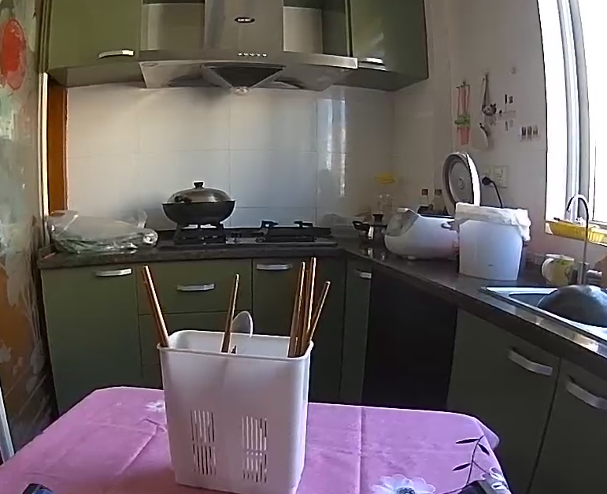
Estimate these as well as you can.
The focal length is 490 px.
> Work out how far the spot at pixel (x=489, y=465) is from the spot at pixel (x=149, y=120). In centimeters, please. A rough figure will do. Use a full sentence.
The spot at pixel (x=489, y=465) and the spot at pixel (x=149, y=120) are 225 cm apart.
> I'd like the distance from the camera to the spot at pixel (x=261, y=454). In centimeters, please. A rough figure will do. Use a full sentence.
The range from the camera to the spot at pixel (x=261, y=454) is 43 cm.
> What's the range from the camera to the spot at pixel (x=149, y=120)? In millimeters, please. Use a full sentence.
Along the camera's viewing axis, the spot at pixel (x=149, y=120) is 2324 mm out.
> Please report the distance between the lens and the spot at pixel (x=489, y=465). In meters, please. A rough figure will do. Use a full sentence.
The distance between the lens and the spot at pixel (x=489, y=465) is 0.51 m.
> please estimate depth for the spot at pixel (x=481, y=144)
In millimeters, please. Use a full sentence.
The spot at pixel (x=481, y=144) appears at a camera distance of 1974 mm.
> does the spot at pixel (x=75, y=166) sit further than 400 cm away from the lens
No.
